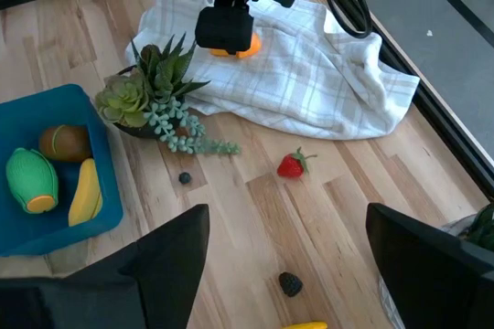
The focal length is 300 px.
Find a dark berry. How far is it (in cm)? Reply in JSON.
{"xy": [291, 284], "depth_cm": 33.0}
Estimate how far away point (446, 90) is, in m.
1.516
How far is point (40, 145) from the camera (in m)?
0.360
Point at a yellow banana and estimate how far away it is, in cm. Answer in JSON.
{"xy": [86, 205], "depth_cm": 34.6}
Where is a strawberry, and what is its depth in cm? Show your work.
Location: (293, 164)
Edges: (288, 177), (301, 153)
Span in pixels = sqrt((301 - 288)^2 + (177 - 153)^2) = 27 px
Physical span ≈ 3.5 cm
Depth = focal length * physical span / span in pixels = 300 * 3.5 / 27 = 38.9 cm
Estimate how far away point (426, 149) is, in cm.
40.9
